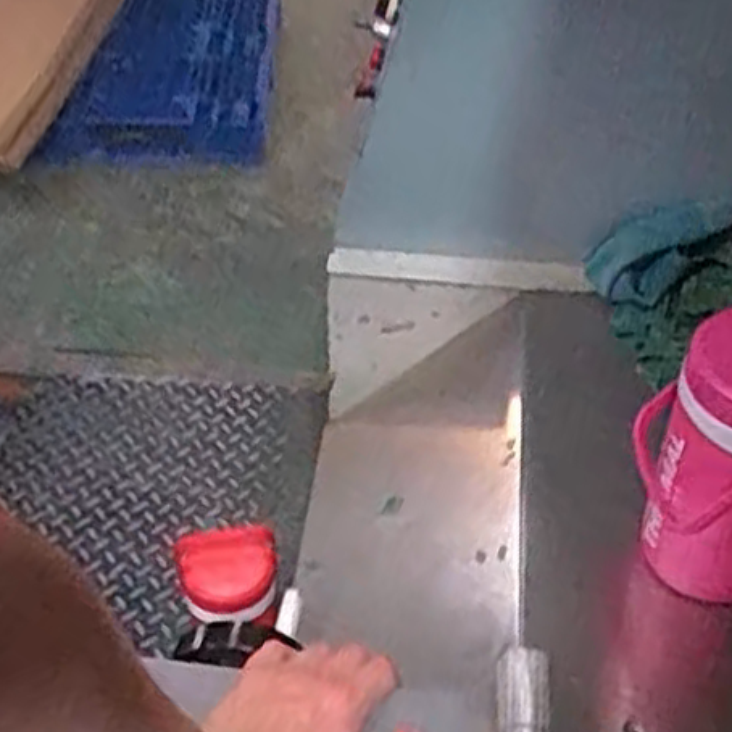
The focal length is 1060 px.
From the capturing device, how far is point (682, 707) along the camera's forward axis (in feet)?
3.516

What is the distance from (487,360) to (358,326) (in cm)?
17.5

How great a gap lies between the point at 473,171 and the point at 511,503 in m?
0.555

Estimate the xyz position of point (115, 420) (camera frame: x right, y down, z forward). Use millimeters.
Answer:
(-471, 102, 2013)

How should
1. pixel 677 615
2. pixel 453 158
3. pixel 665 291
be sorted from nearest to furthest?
1. pixel 677 615
2. pixel 665 291
3. pixel 453 158

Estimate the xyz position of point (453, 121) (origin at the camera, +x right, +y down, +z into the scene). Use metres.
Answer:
(0.117, -0.324, 1.413)

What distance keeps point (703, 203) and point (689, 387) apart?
41.6 centimetres

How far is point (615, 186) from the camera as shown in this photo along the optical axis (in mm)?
1258

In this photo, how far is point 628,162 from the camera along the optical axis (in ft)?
3.961

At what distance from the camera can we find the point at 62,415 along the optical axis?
202.8 centimetres

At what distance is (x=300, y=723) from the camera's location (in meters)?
0.627

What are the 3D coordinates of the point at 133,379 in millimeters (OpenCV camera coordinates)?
(-465, 27, 2135)

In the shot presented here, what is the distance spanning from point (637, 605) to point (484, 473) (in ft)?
0.677

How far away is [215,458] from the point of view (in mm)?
1936

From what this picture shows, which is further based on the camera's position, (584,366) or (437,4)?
(437,4)

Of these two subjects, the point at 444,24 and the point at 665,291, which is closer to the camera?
the point at 665,291

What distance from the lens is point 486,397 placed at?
1.214 meters

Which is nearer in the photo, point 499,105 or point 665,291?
point 665,291

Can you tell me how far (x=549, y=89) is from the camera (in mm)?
1231

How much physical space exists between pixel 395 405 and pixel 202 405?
2.660 feet

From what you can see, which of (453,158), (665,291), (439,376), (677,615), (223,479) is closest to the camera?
(677,615)

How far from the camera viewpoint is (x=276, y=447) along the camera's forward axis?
6.308ft

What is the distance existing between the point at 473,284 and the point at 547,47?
11.21 inches
